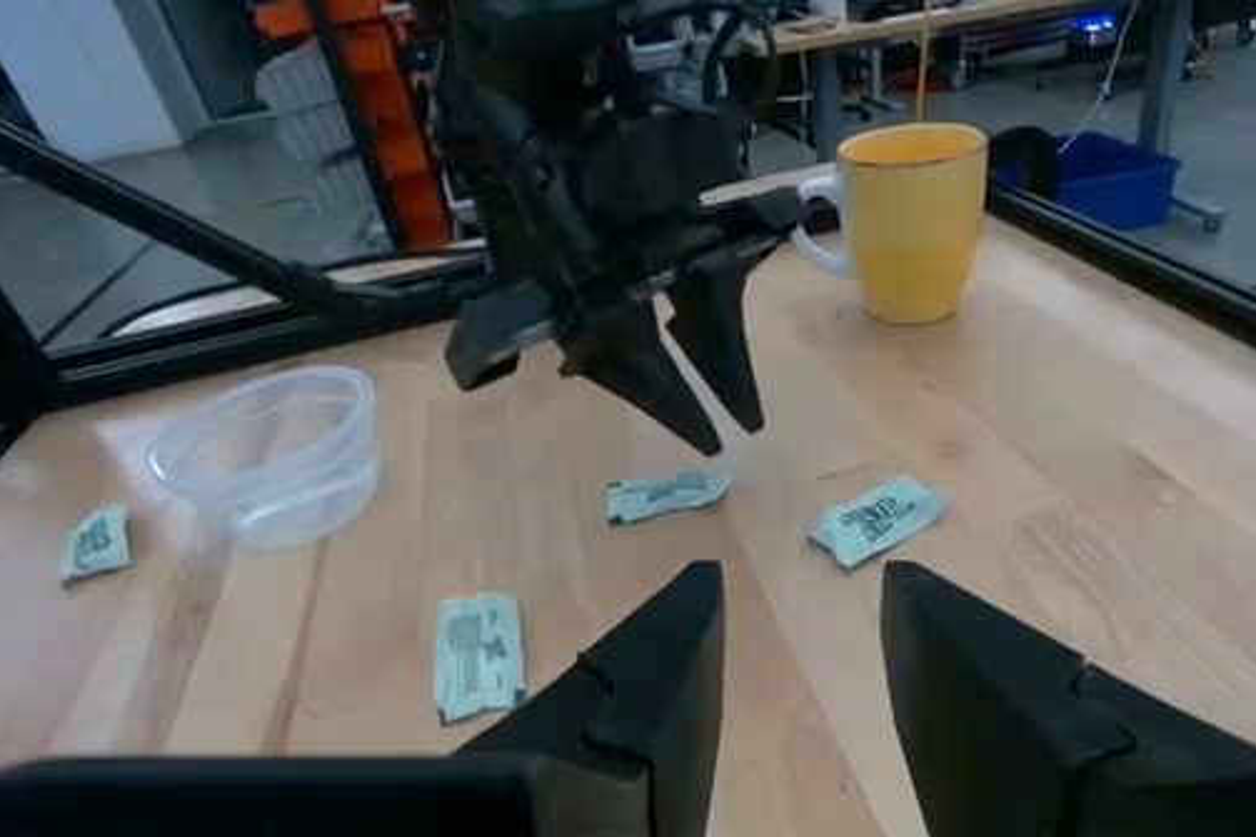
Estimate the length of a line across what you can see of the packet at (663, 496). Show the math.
Physical span ≈ 5.8 cm
Edge pixels: (606, 505), (727, 487)
Span in pixels = √((727 - 606)² + (505 - 487)²) = 122 px
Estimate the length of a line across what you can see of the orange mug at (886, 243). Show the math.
Physical span ≈ 11.4 cm
Edge pixels: (882, 320), (894, 128)
Span in pixels = √((894 - 882)² + (320 - 128)²) = 192 px
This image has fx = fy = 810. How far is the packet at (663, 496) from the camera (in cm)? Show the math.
Distance from the camera = focal length · physical span / span in pixels = 810 · 5.8 / 122 = 38.5 cm
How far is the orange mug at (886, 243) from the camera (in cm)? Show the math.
Distance from the camera = focal length · physical span / span in pixels = 810 · 11.4 / 192 = 48.1 cm
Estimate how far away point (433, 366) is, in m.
0.54
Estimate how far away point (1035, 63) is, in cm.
389.9
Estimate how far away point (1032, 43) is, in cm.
368.8
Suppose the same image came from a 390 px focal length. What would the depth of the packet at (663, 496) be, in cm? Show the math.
Distance from the camera = focal length · physical span / span in pixels = 390 · 5.8 / 122 = 18.5 cm
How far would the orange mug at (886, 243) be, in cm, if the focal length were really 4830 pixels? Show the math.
Distance from the camera = focal length · physical span / span in pixels = 4830 · 11.4 / 192 = 286.8 cm
